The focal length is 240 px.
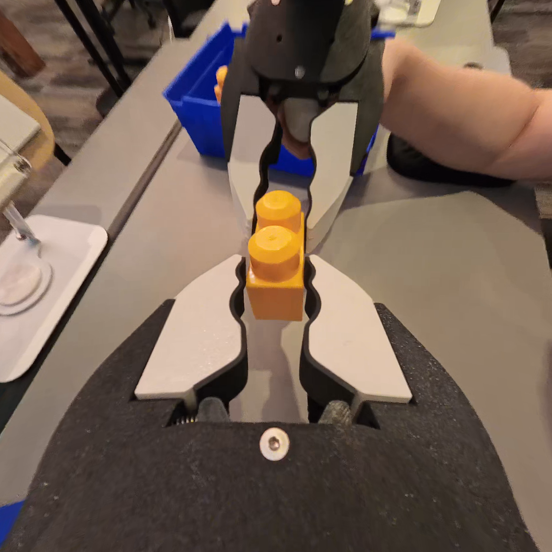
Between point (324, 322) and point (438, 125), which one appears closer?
point (324, 322)

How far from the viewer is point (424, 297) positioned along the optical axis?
0.295m

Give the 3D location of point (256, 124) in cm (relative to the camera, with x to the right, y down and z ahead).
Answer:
(-1.2, -9.7, 15.4)

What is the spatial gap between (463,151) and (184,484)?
15.28 inches

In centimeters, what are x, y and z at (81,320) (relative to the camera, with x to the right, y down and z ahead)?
(-25.4, 5.8, 32.1)

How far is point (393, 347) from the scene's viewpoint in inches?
2.99

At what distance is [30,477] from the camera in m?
0.254

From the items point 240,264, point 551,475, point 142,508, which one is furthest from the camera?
point 551,475

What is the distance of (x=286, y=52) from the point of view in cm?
14.1

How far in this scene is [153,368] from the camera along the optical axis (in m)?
0.068

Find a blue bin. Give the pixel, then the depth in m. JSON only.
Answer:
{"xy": [200, 108], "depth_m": 0.332}

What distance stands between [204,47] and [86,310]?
435 millimetres

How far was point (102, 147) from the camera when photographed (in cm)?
46.2

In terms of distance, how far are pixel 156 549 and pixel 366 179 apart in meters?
0.420

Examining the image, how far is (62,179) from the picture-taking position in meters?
0.434

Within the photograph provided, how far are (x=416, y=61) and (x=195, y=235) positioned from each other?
315 mm

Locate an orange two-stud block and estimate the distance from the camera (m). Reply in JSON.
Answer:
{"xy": [276, 265], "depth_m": 0.115}

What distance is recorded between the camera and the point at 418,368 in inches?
2.74

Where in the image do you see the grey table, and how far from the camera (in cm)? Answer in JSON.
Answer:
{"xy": [427, 281], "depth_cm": 30.3}

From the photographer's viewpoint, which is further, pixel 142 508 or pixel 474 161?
pixel 474 161
